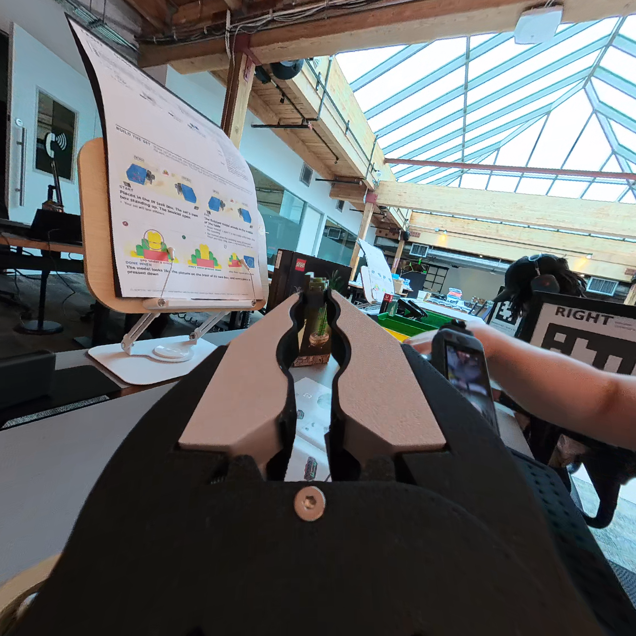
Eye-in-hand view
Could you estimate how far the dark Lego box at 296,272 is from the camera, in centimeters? 56.9 cm
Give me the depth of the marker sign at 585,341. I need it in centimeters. 59.0 cm
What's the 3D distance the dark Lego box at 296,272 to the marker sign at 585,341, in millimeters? 655 mm
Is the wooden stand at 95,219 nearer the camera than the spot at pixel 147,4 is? yes
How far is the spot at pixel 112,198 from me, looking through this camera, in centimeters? 35.2 cm
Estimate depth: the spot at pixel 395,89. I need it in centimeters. 494.4 cm
